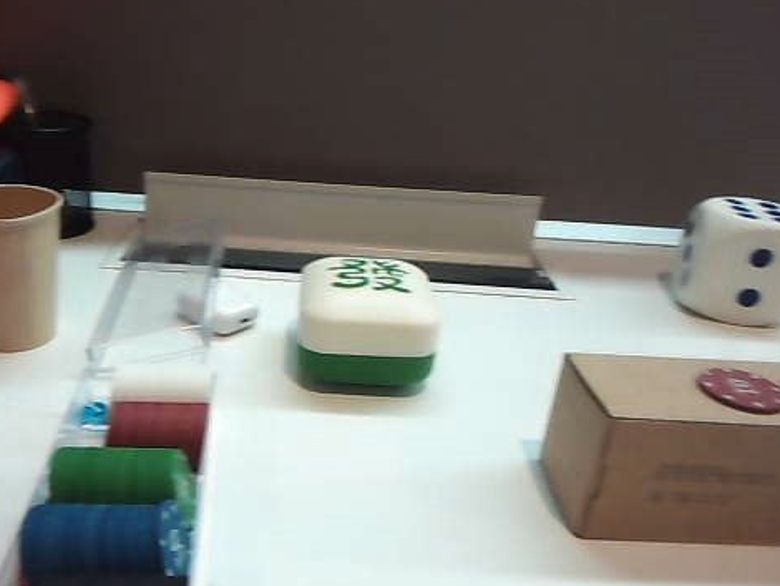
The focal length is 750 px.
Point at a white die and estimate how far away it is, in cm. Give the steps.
Location: (737, 273)
Edges: (729, 322), (753, 199)
Apparent span = √((753 − 729)² + (322 − 199)²) = 125 px
Physical span ≈ 10.1 cm
Distance from the camera = focal length × physical span / apparent span = 750 × 10.1 / 125 = 60.6 cm
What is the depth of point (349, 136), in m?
0.71
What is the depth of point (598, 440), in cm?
34.0
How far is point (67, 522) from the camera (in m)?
0.29
